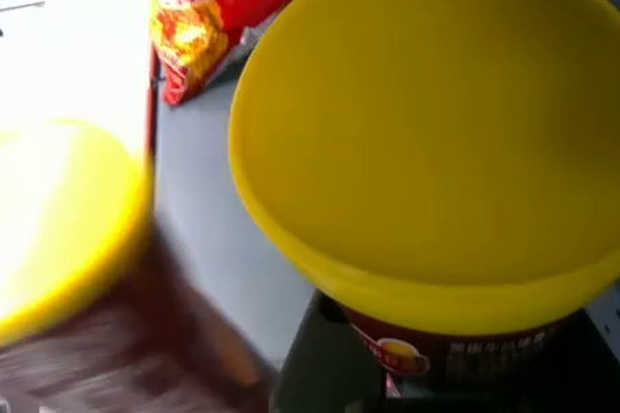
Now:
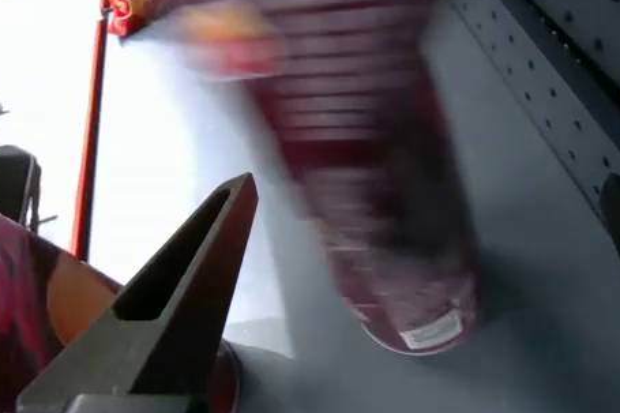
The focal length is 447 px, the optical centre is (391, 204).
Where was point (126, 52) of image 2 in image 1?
[174, 118]
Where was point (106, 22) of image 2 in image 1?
[158, 89]
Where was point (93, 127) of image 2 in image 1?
[148, 182]
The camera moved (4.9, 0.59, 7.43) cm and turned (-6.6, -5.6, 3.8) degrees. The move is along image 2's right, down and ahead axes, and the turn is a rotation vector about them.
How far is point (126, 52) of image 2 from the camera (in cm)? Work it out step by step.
In image 1: (174, 118)
Lens distortion: small
With the camera's turn undone = (174, 118) rotated by (6.6, 5.6, -3.8) degrees = (214, 81)
Disparity in x = 214 - 126 = 88 px
Pixels from centre = 214 - 391 = -177 px
Depth = (focal length × move right - pixels from centre × move ahead) / disparity = (447 × 4.9 - (-177) × 7.43) / 88 = (2190.3 - (-1315.11)) / 88 = 3505.41 / 88 = 39.8 cm
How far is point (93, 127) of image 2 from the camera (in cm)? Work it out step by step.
In image 1: (148, 182)
Lens distortion: small
With the camera's turn undone = (148, 182) rotated by (6.6, 5.6, -3.8) degrees = (197, 146)
Disparity in x = 197 - 93 = 104 px
Pixels from centre = 197 - 391 = -194 px
Depth = (focal length × move right - pixels from centre × move ahead) / disparity = (447 × 4.9 - (-194) × 7.43) / 104 = (2190.3 - (-1441.42)) / 104 = 3631.72 / 104 = 34.9 cm
